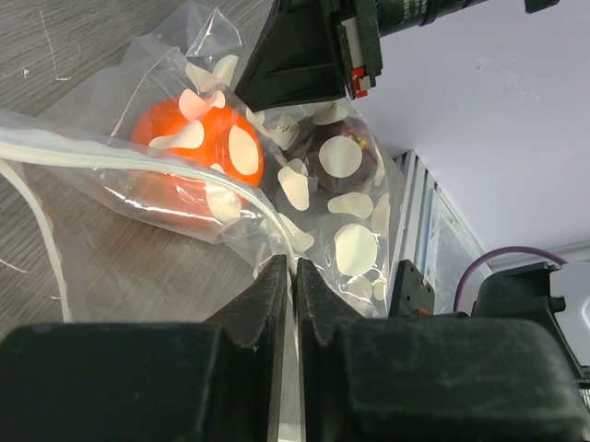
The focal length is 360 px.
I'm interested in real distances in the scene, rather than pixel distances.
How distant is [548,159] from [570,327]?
0.356 metres

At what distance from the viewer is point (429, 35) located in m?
0.445

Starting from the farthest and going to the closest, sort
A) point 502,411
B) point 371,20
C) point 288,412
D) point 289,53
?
point 288,412, point 289,53, point 371,20, point 502,411

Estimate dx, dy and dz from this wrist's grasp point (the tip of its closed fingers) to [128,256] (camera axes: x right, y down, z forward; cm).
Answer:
(-9.2, 0.2, 5.3)

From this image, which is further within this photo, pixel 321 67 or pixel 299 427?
pixel 299 427

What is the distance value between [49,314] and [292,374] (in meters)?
0.160

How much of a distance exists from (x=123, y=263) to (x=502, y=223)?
2.000 ft

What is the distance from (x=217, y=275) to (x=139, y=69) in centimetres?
14.6

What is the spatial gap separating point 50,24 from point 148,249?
144 mm

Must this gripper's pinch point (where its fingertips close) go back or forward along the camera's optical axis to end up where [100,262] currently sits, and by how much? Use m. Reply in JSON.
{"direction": "forward", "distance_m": 0.042}

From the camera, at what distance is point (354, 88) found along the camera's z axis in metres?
0.224

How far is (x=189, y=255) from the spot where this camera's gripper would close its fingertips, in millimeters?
104

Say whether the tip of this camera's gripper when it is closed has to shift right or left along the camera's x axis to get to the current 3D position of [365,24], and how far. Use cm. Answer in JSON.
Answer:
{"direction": "right", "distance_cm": 4.0}

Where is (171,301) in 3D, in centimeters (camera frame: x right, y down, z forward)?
(-7.3, 4.7, 21.3)

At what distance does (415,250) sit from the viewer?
46.3 centimetres

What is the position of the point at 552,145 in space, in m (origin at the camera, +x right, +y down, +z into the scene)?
(0.357, -0.108, 0.496)

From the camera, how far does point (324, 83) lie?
0.783 feet

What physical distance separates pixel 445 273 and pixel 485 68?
273mm

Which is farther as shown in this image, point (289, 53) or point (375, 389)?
point (289, 53)

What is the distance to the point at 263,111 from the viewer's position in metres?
0.261

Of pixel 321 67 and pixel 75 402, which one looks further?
pixel 321 67

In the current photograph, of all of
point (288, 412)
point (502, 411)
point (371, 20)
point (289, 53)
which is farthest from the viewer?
point (288, 412)

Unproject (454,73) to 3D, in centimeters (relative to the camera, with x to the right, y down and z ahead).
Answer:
(20.8, -19.5, 46.7)

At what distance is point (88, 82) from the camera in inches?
8.51

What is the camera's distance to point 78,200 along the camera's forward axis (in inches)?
7.58

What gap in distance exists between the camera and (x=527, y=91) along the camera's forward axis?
458 millimetres

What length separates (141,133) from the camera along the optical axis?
194 millimetres
